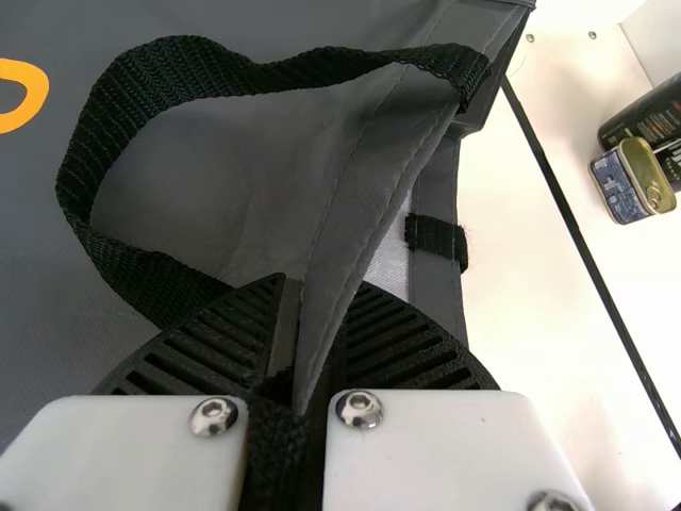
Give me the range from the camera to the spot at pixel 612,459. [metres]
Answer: approx. 0.404 m
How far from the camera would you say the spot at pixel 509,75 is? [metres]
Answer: approx. 0.519 m
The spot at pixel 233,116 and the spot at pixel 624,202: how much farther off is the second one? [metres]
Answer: approx. 0.290 m
